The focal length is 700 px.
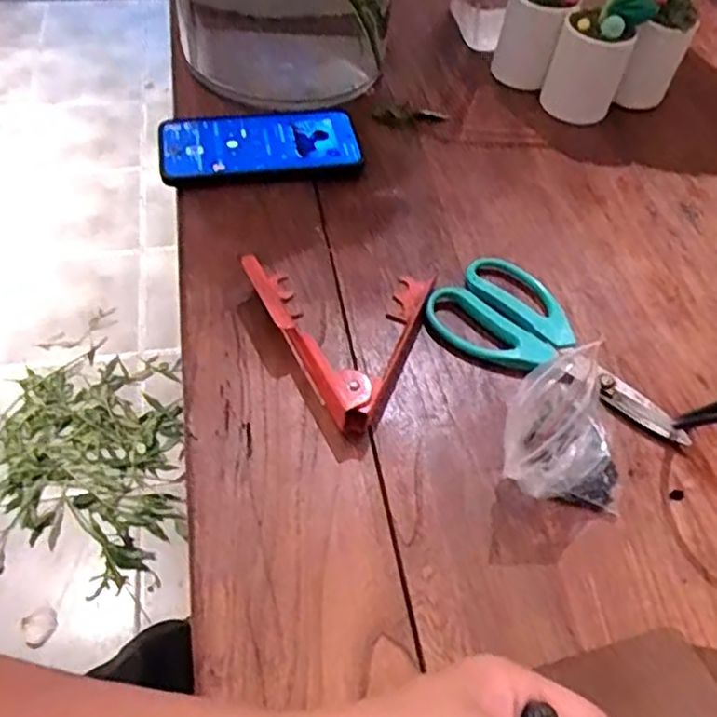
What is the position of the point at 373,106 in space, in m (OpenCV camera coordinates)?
(0.014, -0.225, 0.626)

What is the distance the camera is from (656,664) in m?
0.34

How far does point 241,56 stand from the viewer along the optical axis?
2.128 ft

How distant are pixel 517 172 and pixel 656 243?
0.13 m

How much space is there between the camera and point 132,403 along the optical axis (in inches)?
54.41

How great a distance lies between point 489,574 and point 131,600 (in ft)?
3.12

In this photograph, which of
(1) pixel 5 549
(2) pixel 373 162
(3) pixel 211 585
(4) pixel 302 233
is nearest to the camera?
(3) pixel 211 585

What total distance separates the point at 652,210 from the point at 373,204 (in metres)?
0.23

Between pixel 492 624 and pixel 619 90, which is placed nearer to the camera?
pixel 492 624

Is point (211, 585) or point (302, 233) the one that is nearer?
point (211, 585)

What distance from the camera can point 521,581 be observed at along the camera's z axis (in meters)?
0.37

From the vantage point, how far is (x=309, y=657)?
1.120ft

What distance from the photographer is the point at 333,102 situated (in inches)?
23.86

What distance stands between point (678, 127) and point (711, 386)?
0.33m

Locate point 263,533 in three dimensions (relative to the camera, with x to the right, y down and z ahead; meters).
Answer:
(-0.050, 0.093, 0.375)

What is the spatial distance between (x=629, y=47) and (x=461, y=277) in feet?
0.93

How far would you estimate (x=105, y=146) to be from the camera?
1.91 metres

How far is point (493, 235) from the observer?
551 millimetres

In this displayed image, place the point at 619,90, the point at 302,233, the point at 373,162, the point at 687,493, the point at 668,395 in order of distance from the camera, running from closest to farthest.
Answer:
the point at 687,493 < the point at 668,395 < the point at 302,233 < the point at 373,162 < the point at 619,90

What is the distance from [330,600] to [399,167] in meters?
0.37

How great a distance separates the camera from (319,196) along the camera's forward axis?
542 millimetres

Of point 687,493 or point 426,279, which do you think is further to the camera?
point 426,279

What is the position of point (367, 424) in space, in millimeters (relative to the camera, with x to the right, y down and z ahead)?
(5, 39, 414)
